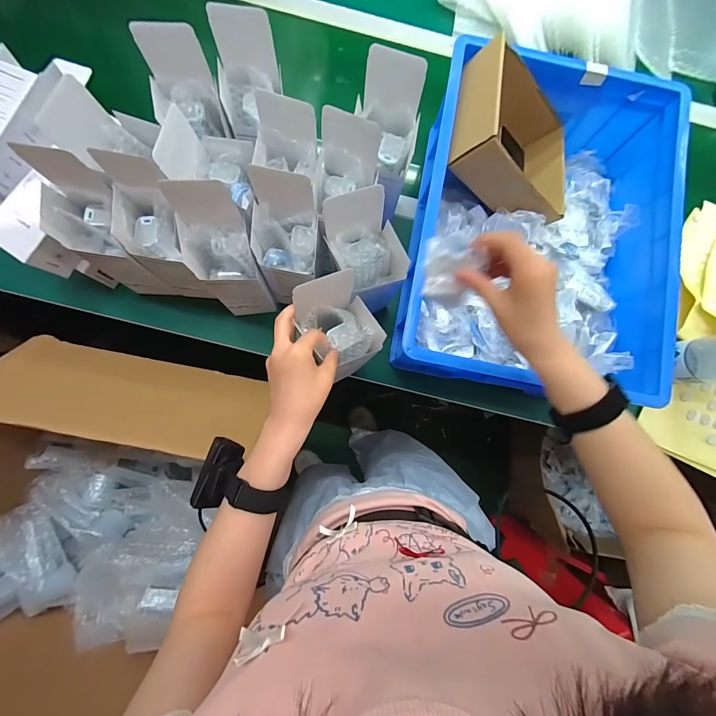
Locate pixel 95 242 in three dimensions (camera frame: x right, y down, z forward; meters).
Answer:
(-0.329, -0.144, 0.437)

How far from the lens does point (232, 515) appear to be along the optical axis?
33.5 centimetres

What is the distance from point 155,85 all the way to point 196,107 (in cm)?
4.7

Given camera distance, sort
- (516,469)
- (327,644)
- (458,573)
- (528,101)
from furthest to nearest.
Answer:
(516,469), (528,101), (458,573), (327,644)

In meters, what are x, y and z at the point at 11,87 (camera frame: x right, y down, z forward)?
(-0.458, -0.358, 0.462)

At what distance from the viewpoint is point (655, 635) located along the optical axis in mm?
212

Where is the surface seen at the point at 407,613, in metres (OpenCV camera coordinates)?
(0.030, 0.155, 0.212)

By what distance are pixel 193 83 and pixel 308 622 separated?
562 mm

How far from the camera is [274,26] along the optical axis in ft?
2.554

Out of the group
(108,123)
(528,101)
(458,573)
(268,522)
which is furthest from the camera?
(528,101)

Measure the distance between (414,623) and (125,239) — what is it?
0.474 metres

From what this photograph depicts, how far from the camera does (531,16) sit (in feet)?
2.056

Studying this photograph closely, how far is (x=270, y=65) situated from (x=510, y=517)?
4.229 ft

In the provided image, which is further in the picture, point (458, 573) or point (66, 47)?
point (66, 47)

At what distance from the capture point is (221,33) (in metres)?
0.405

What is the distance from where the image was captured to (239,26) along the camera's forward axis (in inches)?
15.75

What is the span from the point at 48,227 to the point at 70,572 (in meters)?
0.653

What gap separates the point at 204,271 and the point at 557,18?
0.763 meters

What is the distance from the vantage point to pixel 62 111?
1.223 ft

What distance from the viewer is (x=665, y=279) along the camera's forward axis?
464 millimetres

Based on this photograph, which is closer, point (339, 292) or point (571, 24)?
point (339, 292)

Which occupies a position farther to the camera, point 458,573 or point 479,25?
point 479,25

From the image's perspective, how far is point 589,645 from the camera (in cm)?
17.6
